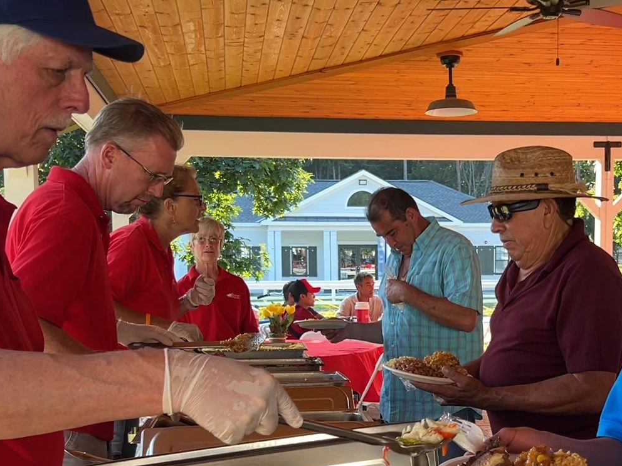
1. Measure the width of the white latex glove at pixel (225, 396) from the image. (in m)
approximately 0.10 metres
2. Distance of the straw hat at pixel (532, 176) from the lens (m)?
approximately 2.77 metres
3. closer to camera: the man wearing eyeglasses at pixel (84, 306) or the white latex glove at pixel (225, 396)?
the white latex glove
